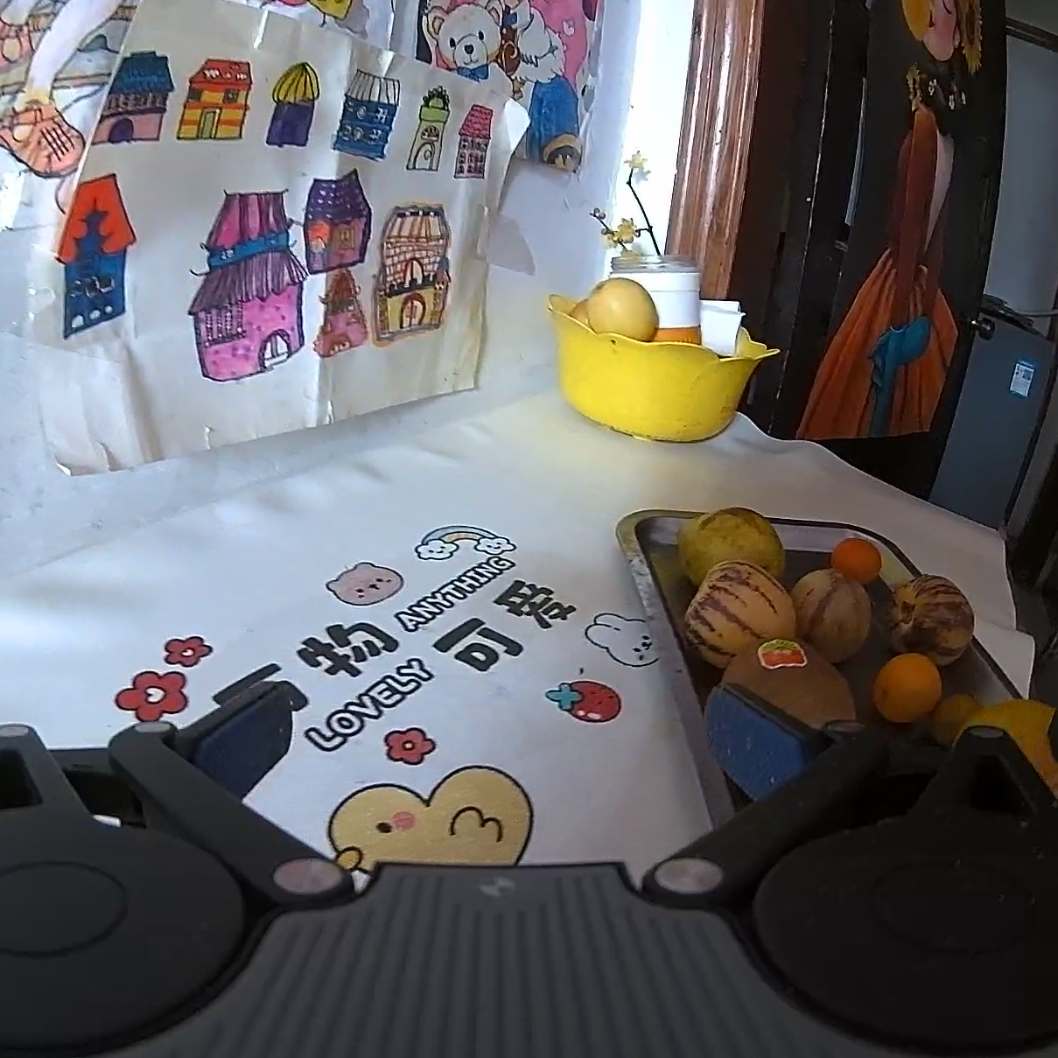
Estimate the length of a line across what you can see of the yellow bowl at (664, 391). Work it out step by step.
Actual size ≈ 16.6 cm
Opposite edges: (558, 358), (743, 394)
Size in pixels = √((743 − 558)² + (394 − 358)²) = 188 px
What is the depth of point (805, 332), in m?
0.823
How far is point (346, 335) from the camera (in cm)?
41.0
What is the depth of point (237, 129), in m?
0.282
